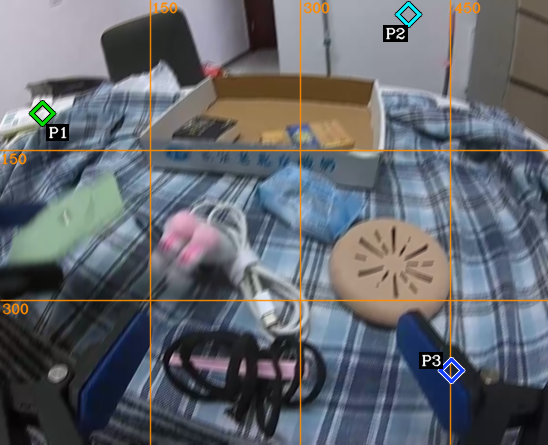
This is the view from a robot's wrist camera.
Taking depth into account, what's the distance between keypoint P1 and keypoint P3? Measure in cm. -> 66.3 centimeters
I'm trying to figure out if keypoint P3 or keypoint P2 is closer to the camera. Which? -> keypoint P3
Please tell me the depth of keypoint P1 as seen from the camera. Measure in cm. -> 41.2 centimeters
